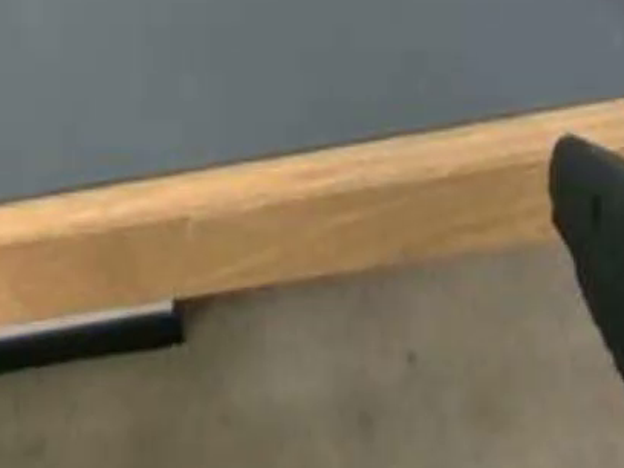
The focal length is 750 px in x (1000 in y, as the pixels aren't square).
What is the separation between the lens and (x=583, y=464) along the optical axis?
1050mm

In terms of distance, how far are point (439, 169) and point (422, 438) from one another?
2.919ft

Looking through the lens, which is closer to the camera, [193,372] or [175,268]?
[175,268]

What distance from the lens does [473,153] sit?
0.211m

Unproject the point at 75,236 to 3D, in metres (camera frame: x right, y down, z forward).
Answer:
(-0.062, 0.000, 0.189)

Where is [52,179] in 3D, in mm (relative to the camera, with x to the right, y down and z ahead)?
(-70, -11, 192)

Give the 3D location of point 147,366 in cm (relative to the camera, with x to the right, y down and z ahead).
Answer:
(-25.9, 15.3, 114.4)

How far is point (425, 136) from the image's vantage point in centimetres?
21.2

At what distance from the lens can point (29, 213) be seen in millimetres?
187

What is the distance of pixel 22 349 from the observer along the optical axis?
1117 mm

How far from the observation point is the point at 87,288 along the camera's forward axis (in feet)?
0.650

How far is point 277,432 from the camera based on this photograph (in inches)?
42.10

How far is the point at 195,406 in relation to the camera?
1.096 meters

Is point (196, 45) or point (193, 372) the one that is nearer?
point (196, 45)

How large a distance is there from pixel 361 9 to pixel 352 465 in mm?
838

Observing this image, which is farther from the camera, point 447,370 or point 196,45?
point 447,370

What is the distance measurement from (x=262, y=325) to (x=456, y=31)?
0.974m

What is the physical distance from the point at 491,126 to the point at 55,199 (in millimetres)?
121

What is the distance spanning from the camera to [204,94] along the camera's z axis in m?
0.217

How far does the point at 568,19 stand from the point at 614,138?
0.043 metres

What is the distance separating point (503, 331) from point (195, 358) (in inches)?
18.58
